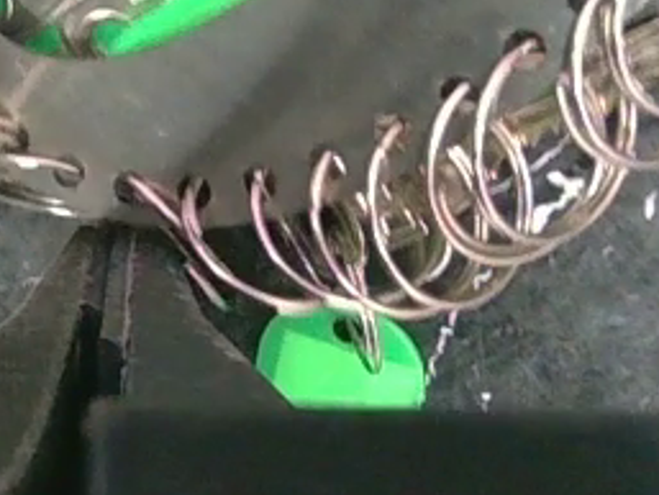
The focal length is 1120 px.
Q1. quick q: the spot at [3, 393] farther from cam than the spot at [183, 188]? Answer in JSON.
A1. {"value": false}

Q2. quick q: the spot at [106, 6] farther from cam than the spot at [88, 329]? Answer in JSON.
A2. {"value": true}

Q3. Can you tell how far the spot at [303, 75] is from the camera? Give it in millimetres. Answer in JSON.
A3. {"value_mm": 120}

Q4. Can you tell how far the spot at [378, 278] is from the camera? Give it in millimetres. Answer in JSON.
A4. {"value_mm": 133}

Q5. depth of the spot at [229, 278]
Give it in millimetres. Answer in JSON.
A5. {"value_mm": 134}

Q6. Find the distance between the spot at [106, 6] and the spot at [88, 329]. Give it in millimetres. Answer in JSON.
A6. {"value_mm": 44}

